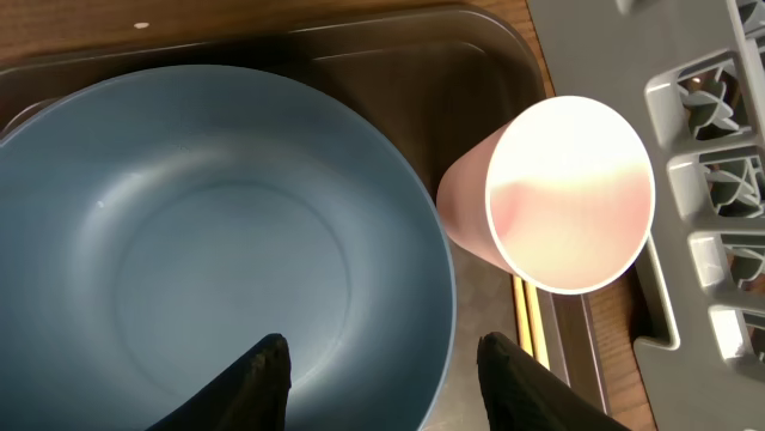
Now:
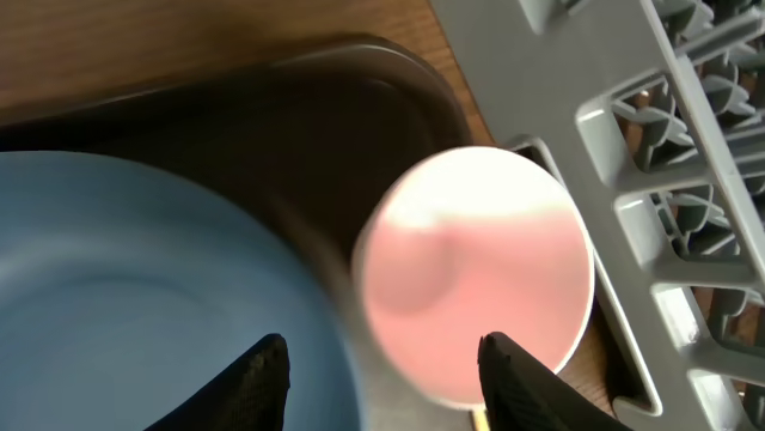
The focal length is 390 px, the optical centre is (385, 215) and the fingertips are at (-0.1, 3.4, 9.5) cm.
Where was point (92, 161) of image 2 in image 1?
[263, 77]
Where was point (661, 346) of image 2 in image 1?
[689, 287]
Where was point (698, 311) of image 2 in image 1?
[725, 258]
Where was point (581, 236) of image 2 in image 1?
[649, 189]
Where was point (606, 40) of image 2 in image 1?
[686, 22]
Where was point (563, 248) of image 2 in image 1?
[629, 199]
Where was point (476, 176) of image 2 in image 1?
[571, 123]
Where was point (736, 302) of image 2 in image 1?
[752, 271]
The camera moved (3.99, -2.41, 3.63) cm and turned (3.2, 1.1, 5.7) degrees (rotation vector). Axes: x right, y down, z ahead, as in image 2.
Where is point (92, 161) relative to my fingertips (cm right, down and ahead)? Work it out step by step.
Same point in image 1: (263, 77)
Lens distortion: small
Without the rotation = (263, 77) rotated by (-3.2, -1.1, -5.7) degrees = (245, 113)
Parallax in x = 245 - 92 = 153 px
Pixels from centre = 245 - 385 = -140 px
Depth = (focal length · move right - pixels from centre · move ahead) / parallax = (390 · 3.99 - (-140) · 3.63) / 153 = (1556.1 - (-508.2)) / 153 = 2064.3 / 153 = 13.5 cm
Right of the camera ≈ -10.3 cm
Down from the camera ≈ -1.9 cm
Offset = (right, down, depth) - fingertips = (-10.3, -1.9, 13.5) - (-0.1, 3.4, 9.5) = (-10.2, -5.3, 4.0) cm
Would the fingertips close on that exact spot? no
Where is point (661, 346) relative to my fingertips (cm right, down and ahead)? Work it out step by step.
Same point in image 1: (689, 287)
Lens distortion: small
Without the rotation = (689, 287) rotated by (-3.2, -1.1, -5.7) degrees = (687, 278)
Parallax in y = 278 - 346 = -68 px
Pixels from centre = 278 - 215 = 63 px
Depth = (focal length · move down - pixels from centre · move ahead) / parallax = (390 · (-2.41) - 63 · 3.63) / (-68) = (-939.9 - 228.69) / (-68) = -1168.59 / (-68) = 17.2 cm
Right of the camera ≈ 12.4 cm
Down from the camera ≈ 5.8 cm
Offset = (right, down, depth) - fingertips = (12.4, 5.8, 17.2) - (-0.1, 3.4, 9.5) = (12.5, 2.4, 7.7) cm
Would the fingertips close on that exact spot? no
